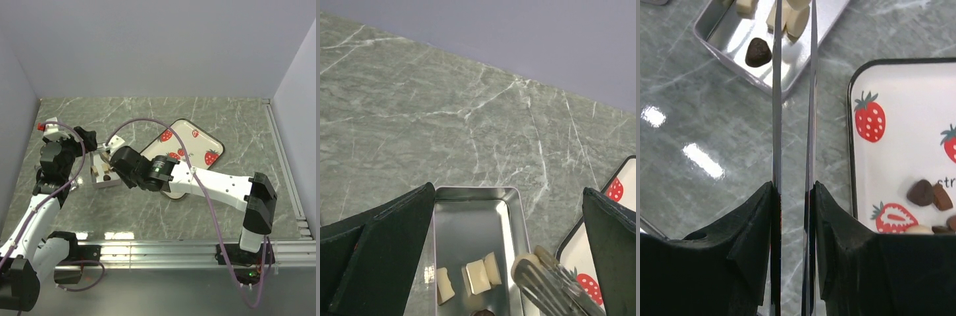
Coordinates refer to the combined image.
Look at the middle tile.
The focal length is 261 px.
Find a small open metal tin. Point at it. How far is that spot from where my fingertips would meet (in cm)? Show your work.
Where the fingertips would meet: at (507, 191), depth ~ 14.9 cm
Small open metal tin: at (465, 226), depth ~ 35.3 cm
Ahead = object depth - fingertip depth = 35.3 - 14.9 = 20.4 cm
Right of the fingertips ~ -6.5 cm
Down from the fingertips ~ 7.1 cm
Total distance = sqrt(ahead**2 + right**2 + down**2) = sqrt(20.4**2 + (-6.5)**2 + 7.1**2) = 22.6 cm
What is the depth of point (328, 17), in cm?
44.4
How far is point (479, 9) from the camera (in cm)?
45.2
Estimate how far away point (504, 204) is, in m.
0.39
